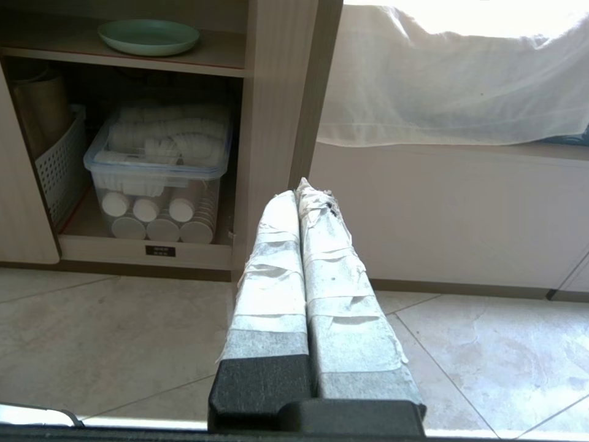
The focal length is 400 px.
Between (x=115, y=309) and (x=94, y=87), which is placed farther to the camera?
(x=94, y=87)

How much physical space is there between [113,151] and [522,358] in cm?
107.8

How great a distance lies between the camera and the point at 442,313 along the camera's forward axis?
102.8 centimetres

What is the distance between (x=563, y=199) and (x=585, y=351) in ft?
1.343

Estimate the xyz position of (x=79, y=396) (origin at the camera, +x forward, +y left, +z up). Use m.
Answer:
(0.719, 0.412, -0.336)

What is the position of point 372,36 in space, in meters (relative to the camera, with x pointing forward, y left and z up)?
(0.716, -0.139, 0.331)

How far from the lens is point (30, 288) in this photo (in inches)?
35.16

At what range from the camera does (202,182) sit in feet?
2.748

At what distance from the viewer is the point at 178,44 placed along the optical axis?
2.453 ft

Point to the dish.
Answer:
[149, 36]

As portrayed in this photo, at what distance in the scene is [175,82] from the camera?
114.5cm

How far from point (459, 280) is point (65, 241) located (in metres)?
0.984

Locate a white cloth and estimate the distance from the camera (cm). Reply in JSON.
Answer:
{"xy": [485, 73], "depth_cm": 76.7}

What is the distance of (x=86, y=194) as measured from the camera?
103.0 cm

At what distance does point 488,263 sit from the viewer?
1.019 meters

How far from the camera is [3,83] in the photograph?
62.1 centimetres

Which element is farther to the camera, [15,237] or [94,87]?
[94,87]

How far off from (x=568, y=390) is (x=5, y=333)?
124.8 centimetres
